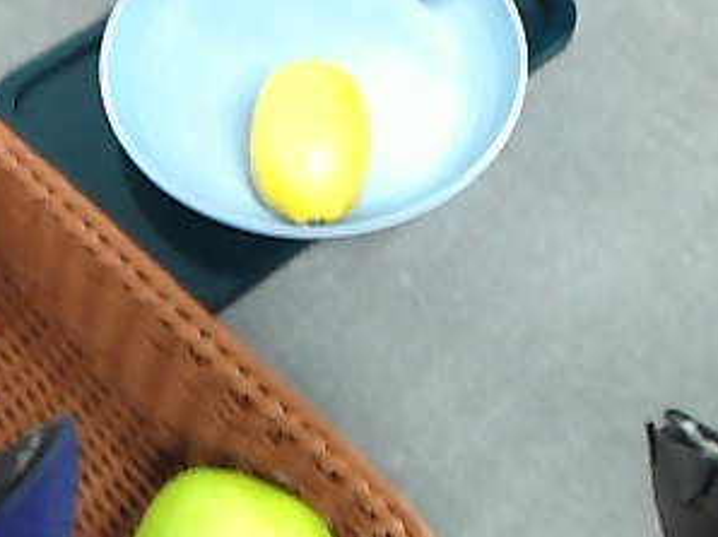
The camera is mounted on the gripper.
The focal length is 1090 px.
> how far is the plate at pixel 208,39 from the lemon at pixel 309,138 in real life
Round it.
0.12 m
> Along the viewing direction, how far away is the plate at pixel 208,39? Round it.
0.55 m
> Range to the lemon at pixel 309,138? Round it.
0.47 m
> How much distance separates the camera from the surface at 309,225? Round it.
0.48 m
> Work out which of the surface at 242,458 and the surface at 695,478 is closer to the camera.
the surface at 695,478
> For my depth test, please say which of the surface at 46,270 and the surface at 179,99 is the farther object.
the surface at 179,99
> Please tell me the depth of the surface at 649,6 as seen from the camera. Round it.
0.58 m
